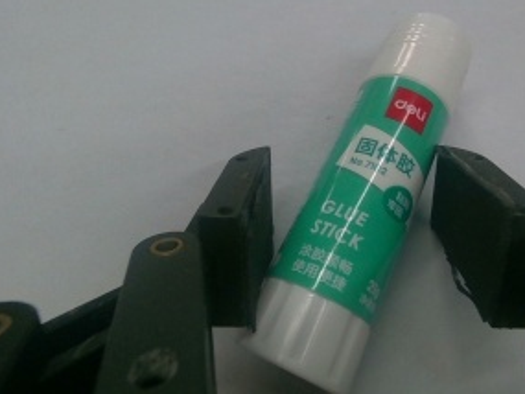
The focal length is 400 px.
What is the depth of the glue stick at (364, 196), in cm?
8.3
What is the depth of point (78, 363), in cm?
5.6
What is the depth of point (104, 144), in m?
0.122
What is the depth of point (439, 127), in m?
0.089
